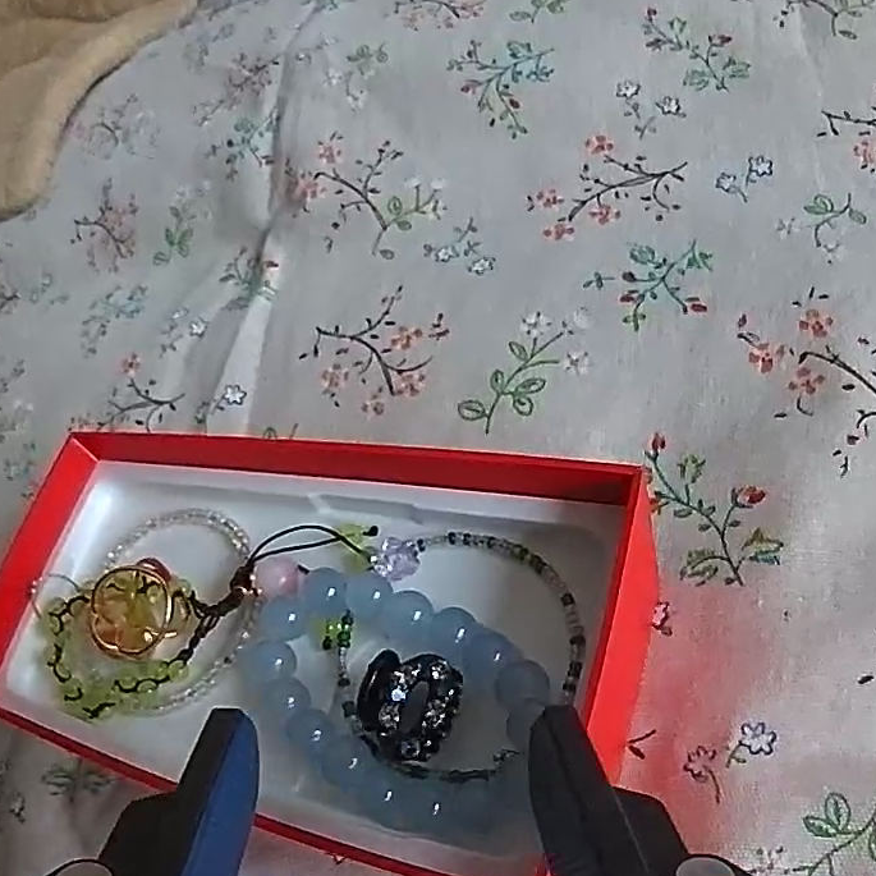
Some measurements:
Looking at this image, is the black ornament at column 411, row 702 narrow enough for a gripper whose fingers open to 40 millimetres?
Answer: Yes.
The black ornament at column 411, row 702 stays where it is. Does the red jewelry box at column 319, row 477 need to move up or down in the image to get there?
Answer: Down.
